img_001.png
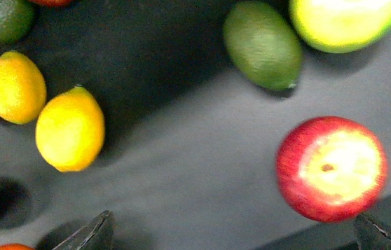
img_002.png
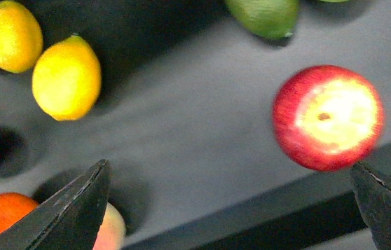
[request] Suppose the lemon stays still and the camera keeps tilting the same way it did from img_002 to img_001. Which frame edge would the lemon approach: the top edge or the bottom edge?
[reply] The bottom edge.
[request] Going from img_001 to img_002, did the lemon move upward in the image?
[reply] Yes.
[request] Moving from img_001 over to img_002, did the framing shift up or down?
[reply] Down.
